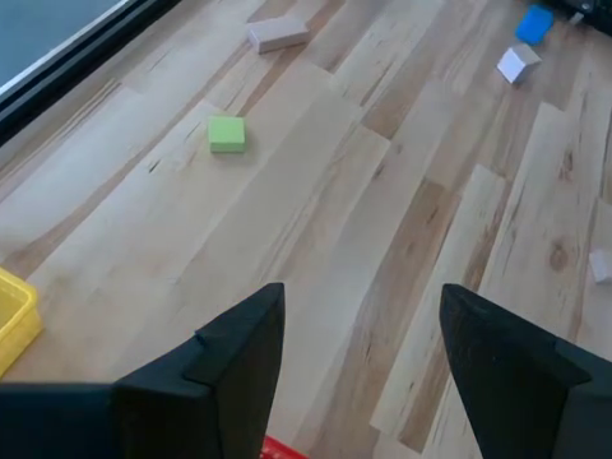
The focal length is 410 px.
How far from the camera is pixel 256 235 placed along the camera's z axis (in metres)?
0.353

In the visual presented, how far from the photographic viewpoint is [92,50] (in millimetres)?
388

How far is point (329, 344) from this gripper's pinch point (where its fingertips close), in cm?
22.6

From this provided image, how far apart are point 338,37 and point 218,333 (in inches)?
18.43

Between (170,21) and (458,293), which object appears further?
(170,21)

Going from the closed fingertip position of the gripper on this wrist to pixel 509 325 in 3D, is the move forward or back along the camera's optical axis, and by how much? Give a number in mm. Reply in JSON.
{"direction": "back", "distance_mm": 30}

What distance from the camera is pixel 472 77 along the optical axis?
1.583 feet

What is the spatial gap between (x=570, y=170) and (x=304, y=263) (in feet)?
1.069

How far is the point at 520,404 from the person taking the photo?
6.9 centimetres

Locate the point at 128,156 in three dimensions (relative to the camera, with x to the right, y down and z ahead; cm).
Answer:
(-15.3, -6.3, 36.7)

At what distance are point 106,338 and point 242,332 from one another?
266mm

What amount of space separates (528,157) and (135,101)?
40.8cm

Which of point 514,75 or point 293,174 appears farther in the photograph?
point 514,75

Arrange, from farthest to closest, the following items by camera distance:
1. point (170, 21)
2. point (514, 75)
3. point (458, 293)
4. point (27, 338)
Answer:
point (514, 75) → point (170, 21) → point (27, 338) → point (458, 293)

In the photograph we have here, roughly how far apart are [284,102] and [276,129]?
36 mm

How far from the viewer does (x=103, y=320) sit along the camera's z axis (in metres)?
0.307

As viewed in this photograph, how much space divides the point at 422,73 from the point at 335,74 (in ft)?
0.348

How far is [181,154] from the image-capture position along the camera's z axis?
1.233 ft

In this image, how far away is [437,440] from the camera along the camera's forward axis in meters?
0.303

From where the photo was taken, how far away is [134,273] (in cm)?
32.5

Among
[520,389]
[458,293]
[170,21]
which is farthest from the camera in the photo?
[170,21]

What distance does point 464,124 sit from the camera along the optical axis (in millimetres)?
447

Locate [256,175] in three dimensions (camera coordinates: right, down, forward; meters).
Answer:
(-0.044, -0.049, 0.379)

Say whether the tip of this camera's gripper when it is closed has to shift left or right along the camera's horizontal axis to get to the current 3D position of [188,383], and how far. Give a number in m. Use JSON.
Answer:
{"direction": "left", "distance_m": 0.034}

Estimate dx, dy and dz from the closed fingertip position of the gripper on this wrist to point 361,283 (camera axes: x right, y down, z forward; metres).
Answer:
(0.030, 0.026, 0.240)

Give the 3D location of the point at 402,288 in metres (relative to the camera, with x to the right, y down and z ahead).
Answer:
(0.083, 0.051, 0.352)

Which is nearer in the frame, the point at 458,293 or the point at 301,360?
the point at 458,293
